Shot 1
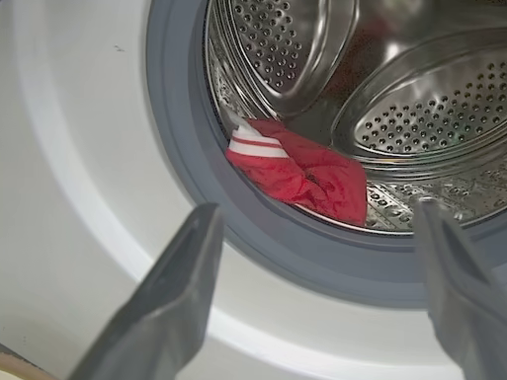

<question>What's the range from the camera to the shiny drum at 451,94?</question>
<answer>About 26.0 inches from the camera.</answer>
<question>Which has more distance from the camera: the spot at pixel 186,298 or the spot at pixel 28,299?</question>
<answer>I think the spot at pixel 28,299.</answer>
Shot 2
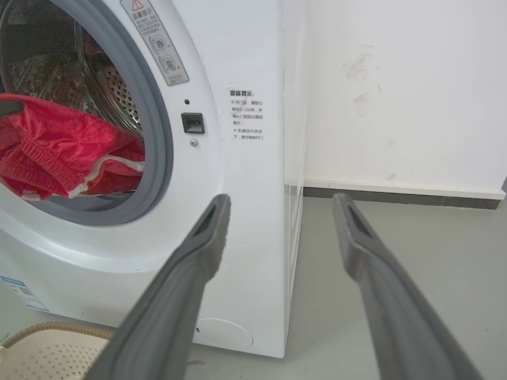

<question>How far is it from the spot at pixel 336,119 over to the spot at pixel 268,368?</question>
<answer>Looks like 27.2 inches.</answer>
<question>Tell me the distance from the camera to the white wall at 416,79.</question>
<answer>Roughly 26.7 inches from the viewpoint.</answer>
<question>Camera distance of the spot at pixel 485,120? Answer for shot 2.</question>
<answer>26.5 inches.</answer>
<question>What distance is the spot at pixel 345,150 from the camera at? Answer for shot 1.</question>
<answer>Maybe 29.2 inches.</answer>
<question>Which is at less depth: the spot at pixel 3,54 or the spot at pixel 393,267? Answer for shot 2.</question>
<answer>I'd say the spot at pixel 393,267.</answer>
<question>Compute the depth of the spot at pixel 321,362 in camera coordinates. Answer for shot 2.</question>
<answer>19.9 inches or so.</answer>
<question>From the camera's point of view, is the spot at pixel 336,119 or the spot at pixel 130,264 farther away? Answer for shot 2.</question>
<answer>The spot at pixel 336,119 is more distant.</answer>
